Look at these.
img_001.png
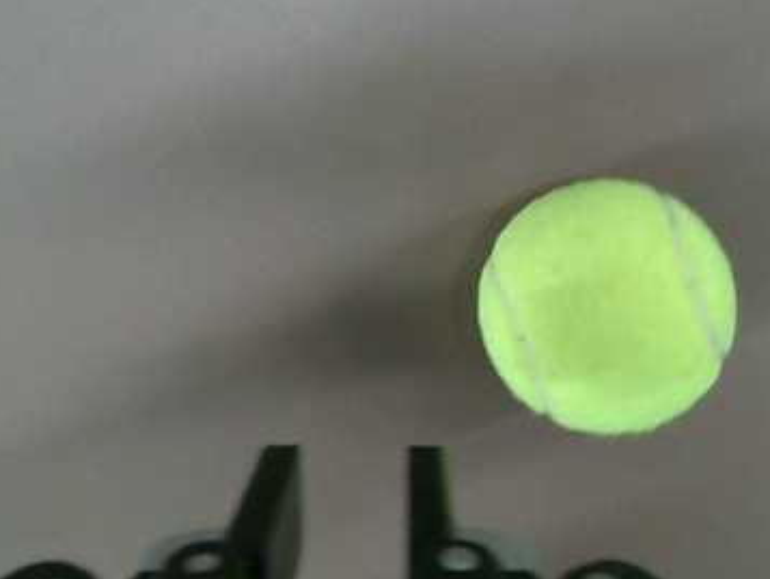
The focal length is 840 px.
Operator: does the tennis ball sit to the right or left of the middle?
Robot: Right
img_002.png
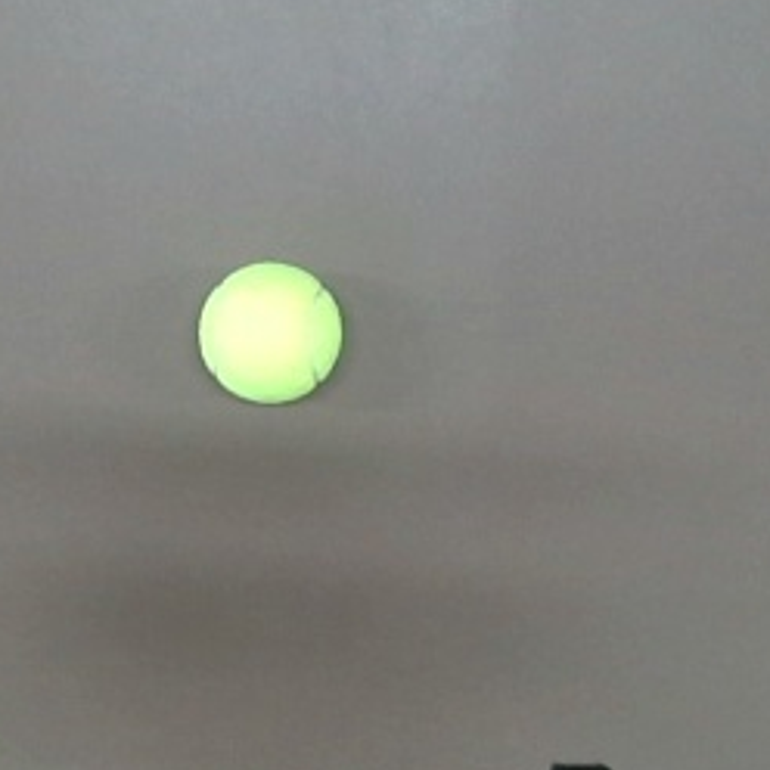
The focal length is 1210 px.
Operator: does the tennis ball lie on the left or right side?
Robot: Left
